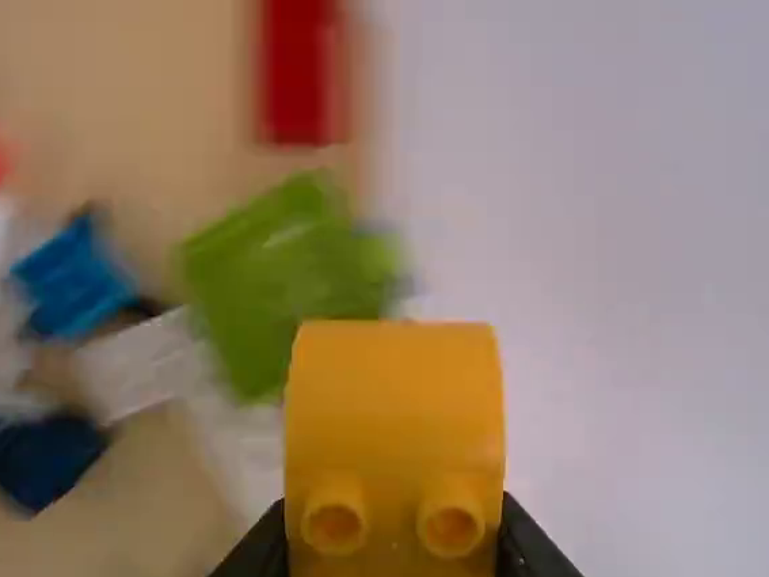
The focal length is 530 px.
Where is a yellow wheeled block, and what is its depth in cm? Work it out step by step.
Location: (395, 437)
Opposite edges: (285, 486), (502, 486)
Size in pixels = 502 - 285 = 217 px
Actual size ~ 3.2 cm
Distance = focal length * actual size / size in pixels = 530 * 3.2 / 217 = 7.8 cm
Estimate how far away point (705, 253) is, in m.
0.236
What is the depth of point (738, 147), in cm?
23.8
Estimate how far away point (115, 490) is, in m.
0.218
